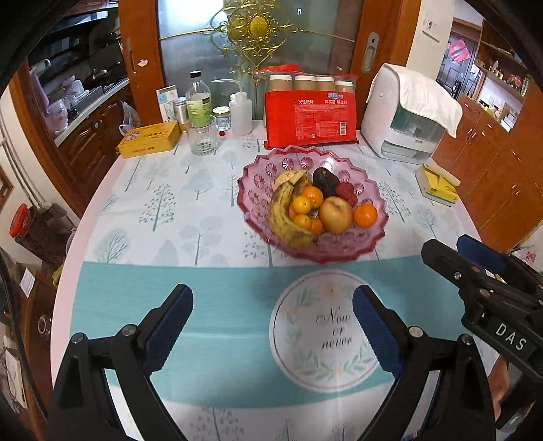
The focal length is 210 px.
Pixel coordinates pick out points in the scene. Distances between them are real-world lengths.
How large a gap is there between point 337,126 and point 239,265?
0.451 meters

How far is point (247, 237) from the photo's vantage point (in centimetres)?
37.1

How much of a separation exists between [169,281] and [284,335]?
0.674 feet

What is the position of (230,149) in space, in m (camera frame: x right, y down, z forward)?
(-0.106, -0.213, 0.519)

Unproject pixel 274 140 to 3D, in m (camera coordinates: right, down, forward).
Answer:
(0.011, -0.224, 0.493)

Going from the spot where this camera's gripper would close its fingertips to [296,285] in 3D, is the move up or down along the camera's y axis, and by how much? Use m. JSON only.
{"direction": "down", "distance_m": 0.055}

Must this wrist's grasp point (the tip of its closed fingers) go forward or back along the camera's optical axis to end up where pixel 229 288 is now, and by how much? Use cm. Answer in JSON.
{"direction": "forward", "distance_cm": 18.7}

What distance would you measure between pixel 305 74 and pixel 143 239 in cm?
54.1

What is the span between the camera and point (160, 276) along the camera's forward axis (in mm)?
317

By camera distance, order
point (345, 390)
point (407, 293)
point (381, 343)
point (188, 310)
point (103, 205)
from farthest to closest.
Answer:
point (103, 205) > point (407, 293) > point (345, 390) > point (188, 310) > point (381, 343)

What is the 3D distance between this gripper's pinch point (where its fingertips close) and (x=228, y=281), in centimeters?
21.0

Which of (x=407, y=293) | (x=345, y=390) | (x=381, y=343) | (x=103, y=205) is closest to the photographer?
(x=381, y=343)

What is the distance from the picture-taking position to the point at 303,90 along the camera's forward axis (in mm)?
424

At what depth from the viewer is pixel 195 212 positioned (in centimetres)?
39.6

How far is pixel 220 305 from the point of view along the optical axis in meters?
0.301

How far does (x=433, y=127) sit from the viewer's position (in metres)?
0.440

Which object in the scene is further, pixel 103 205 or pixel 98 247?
pixel 103 205

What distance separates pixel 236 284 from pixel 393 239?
12.99 inches

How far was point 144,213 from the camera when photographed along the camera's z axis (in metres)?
0.387

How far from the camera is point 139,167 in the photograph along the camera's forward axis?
47.2cm

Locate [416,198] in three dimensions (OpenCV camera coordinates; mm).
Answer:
(405, -88, 469)

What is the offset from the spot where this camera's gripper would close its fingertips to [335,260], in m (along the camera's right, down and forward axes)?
(0.092, 0.009, 0.152)

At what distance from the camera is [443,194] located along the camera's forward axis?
44.4cm

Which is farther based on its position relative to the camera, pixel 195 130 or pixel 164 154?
pixel 164 154

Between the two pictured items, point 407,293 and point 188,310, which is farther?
point 407,293

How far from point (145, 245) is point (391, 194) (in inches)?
22.62

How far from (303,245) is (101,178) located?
5.138ft
